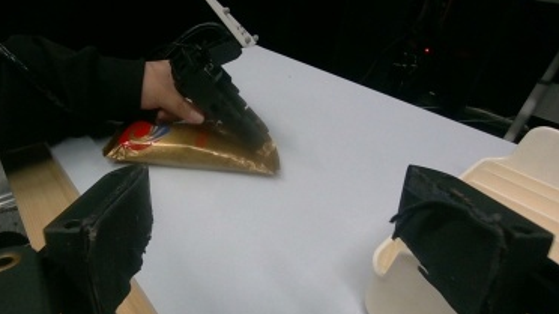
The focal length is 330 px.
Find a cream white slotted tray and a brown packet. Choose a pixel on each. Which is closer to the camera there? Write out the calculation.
Cream white slotted tray: at (517, 179), depth ≈ 27.2 cm
Brown packet: at (176, 144), depth ≈ 36.5 cm
Depths: 27.2 < 36.5
Closer to the camera: cream white slotted tray
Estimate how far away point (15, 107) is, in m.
0.328
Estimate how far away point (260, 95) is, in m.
0.537
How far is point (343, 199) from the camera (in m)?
0.338
